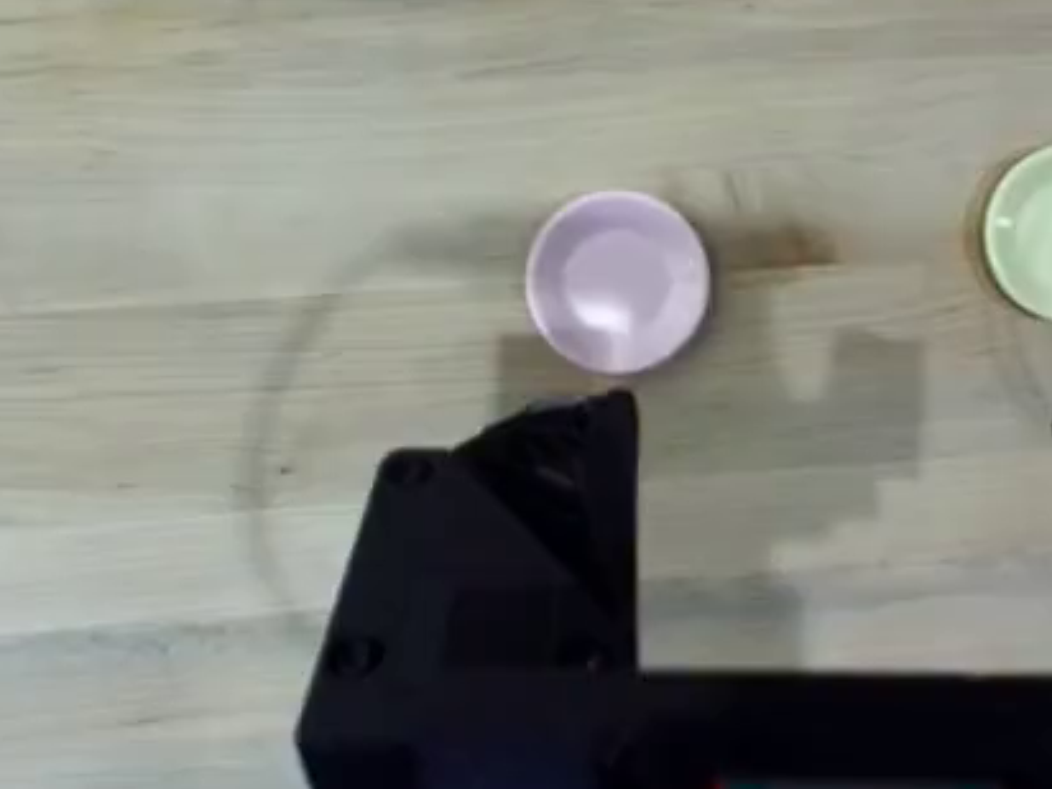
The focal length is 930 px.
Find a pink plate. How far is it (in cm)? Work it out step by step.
Location: (616, 279)
Endpoints: (527, 283), (708, 283)
Apparent span = 708 - 527 = 181 px
Physical span ≈ 7.8 cm
Distance = focal length * physical span / apparent span = 930 * 7.8 / 181 = 40.1 cm
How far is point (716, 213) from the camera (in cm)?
41.4
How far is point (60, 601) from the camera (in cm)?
40.0
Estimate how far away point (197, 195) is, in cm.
39.8
